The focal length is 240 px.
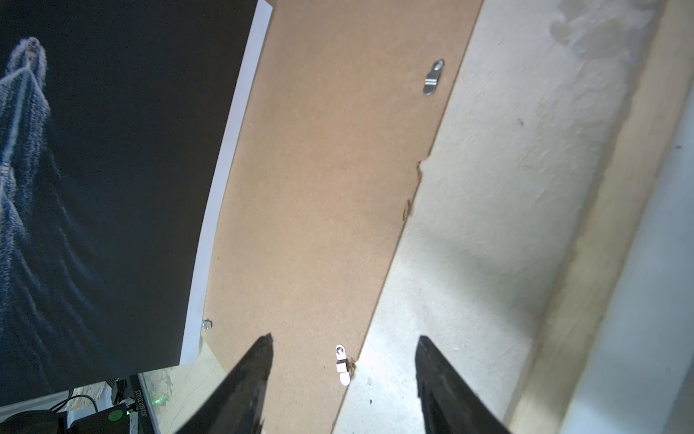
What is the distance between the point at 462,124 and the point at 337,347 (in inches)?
6.54

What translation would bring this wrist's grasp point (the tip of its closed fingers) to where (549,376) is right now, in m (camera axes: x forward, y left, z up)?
(0.007, -0.086, -0.012)

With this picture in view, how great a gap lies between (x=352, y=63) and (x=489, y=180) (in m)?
0.145

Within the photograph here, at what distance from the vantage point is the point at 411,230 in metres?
0.161

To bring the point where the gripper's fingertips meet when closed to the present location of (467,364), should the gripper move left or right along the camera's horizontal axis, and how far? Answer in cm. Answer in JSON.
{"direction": "right", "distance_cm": 6.9}

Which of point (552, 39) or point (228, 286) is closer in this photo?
point (552, 39)

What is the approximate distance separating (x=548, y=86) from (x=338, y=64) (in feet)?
0.516

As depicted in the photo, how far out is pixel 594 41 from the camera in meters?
0.120

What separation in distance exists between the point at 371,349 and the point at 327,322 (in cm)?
3.9

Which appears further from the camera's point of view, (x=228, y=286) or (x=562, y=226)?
(x=228, y=286)

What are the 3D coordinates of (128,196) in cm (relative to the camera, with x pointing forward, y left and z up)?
(21.9, 19.2, 1.5)

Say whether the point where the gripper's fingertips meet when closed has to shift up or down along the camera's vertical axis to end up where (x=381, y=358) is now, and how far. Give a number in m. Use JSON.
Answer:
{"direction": "down", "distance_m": 0.039}

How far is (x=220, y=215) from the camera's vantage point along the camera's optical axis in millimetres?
302

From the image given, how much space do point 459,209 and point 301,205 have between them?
0.131m

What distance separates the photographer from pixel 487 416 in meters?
0.060

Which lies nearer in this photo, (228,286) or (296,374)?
(296,374)

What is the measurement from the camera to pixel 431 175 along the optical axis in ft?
0.517

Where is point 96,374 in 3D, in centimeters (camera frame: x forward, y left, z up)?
(23.9, 24.2, -14.7)

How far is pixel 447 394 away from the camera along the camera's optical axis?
68 millimetres

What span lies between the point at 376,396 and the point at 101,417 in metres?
0.414

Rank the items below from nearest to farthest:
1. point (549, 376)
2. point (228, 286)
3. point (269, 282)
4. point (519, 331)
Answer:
point (549, 376) → point (519, 331) → point (269, 282) → point (228, 286)

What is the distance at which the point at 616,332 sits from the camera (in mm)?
105

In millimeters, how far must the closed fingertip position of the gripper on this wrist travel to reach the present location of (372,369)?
86

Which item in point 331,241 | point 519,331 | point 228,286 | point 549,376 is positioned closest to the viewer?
point 549,376

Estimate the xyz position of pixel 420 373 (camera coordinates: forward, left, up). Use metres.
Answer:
(0.089, -0.028, -0.055)

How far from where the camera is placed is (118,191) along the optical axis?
0.695 feet

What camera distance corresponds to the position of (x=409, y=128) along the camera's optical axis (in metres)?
0.170
